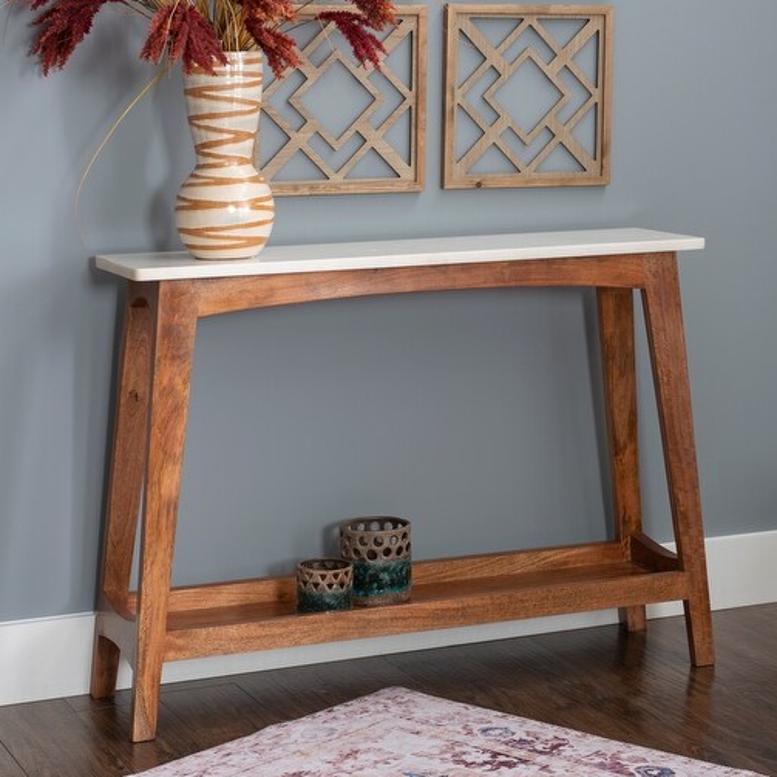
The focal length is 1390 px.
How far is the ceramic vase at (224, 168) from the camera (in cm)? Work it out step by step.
Edge pixels: (227, 53), (227, 260)
True size ≈ 38.0 cm
Size in the image = 260 - 53 = 207 px
Depth = focal length * true size / size in the image = 1390 * 38.0 / 207 = 255.2 cm
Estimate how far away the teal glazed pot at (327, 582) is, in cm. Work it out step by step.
Edge pixels: (296, 586), (352, 586)
True size ≈ 11.5 cm
Size in the image = 352 - 296 = 56 px
Depth = focal length * true size / size in the image = 1390 * 11.5 / 56 = 285.4 cm
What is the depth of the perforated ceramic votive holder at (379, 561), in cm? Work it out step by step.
Edge pixels: (375, 517), (375, 605)
True size ≈ 18.3 cm
Size in the image = 605 - 517 = 88 px
Depth = focal length * true size / size in the image = 1390 * 18.3 / 88 = 289.1 cm
